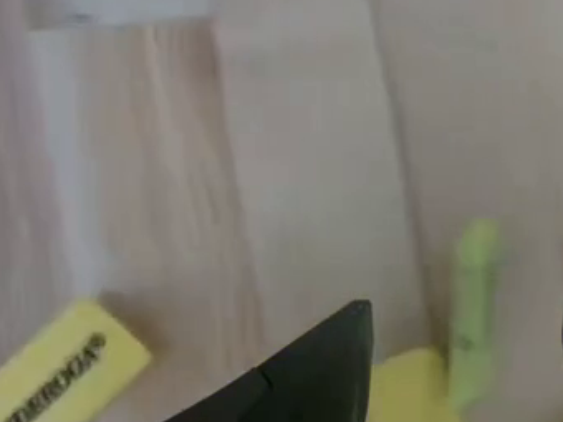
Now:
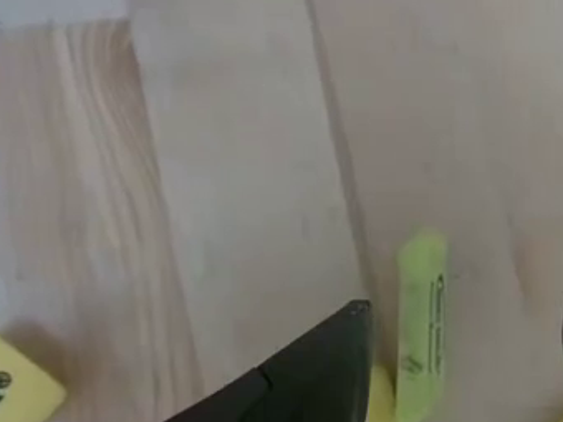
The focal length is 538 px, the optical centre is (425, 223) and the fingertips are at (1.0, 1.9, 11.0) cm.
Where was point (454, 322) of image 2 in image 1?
[503, 305]
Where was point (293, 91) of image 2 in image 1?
[357, 87]
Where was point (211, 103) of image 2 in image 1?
[282, 95]
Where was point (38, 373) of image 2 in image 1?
[128, 335]
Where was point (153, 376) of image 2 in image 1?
[224, 344]
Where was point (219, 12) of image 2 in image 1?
[291, 10]
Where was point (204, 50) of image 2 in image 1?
[277, 46]
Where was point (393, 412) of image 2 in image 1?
[445, 388]
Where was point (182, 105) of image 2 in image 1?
[258, 94]
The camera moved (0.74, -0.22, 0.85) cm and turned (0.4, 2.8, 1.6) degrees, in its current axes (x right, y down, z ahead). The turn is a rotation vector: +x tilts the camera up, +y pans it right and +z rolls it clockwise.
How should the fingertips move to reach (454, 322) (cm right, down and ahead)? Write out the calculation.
Same point in image 1: (503, 305)
Lens distortion: small
Corrected for the turn = (503, 305) rotated by (-0.4, -2.8, -1.6) degrees = (479, 307)
Parallax in x = 479 - 454 = 25 px
Pixels from centre = 479 - 425 = 54 px
Depth = (focal length * move right - pixels from centre * move ahead) / parallax = (538 * 0.74 - 54 * 0.85) / 25 = (398.12 - 45.9) / 25 = 352.22 / 25 = 14.1 cm
Right of the camera = (x - centre x) * depth / focal length = (454 - 425) * 14.1 / 538 = 0.8 cm
Down from the camera = (y - centre y) * depth / focal length = (322 - 223) * 14.1 / 538 = 2.6 cm
From the fingertips = (right, down, depth) - fingertips = (0.8, 2.6, 14.1) - (1.0, 1.9, 11.0) = (-0.2, 0.7, 3.1) cm
Between the fingers? no
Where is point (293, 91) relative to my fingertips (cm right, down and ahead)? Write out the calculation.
Same point in image 1: (357, 87)
Lens distortion: small
Corrected for the turn = (357, 87) rotated by (-0.4, -2.8, -1.6) degrees = (326, 92)
Parallax in x = 326 - 293 = 33 px
Pixels from centre = 326 - 425 = -99 px
Depth = (focal length * move right - pixels from centre * move ahead) / parallax = (538 * 0.74 - (-99) * 0.85) / 33 = (398.12 - (-84.15)) / 33 = 482.27 / 33 = 14.6 cm
Right of the camera = (x - centre x) * depth / focal length = (293 - 425) * 14.6 / 538 = -3.6 cm
Down from the camera = (y - centre y) * depth / focal length = (91 - 223) * 14.6 / 538 = -3.6 cm
From the fingertips = (right, down, depth) - fingertips = (-3.6, -3.6, 14.6) - (1.0, 1.9, 11.0) = (-4.6, -5.5, 3.6) cm
Between the fingers? no
